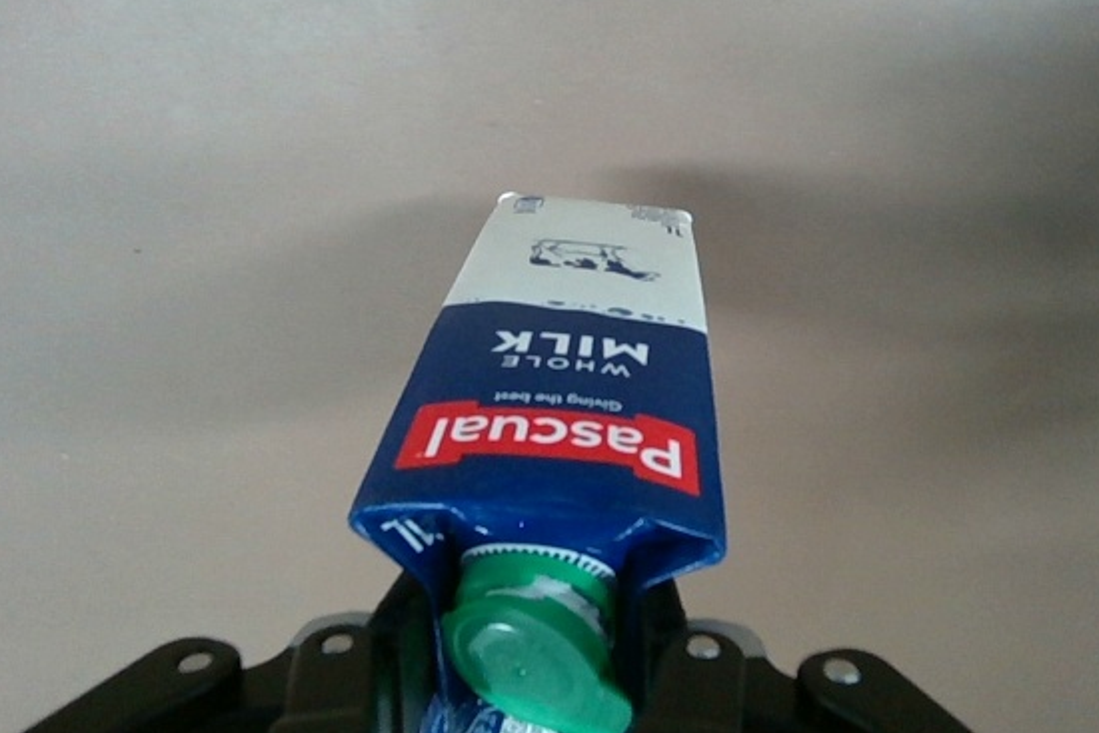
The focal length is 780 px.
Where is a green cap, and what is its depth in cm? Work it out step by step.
Location: (524, 630)
Edge pixels: (455, 601), (611, 670)
Apparent span = √((611 - 455)² + (670 - 601)²) = 171 px
Physical span ≈ 2.8 cm
Distance = focal length × physical span / apparent span = 780 × 2.8 / 171 = 12.8 cm
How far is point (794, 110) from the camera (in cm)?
39.4
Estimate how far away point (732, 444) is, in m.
0.467
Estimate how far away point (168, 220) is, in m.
0.426
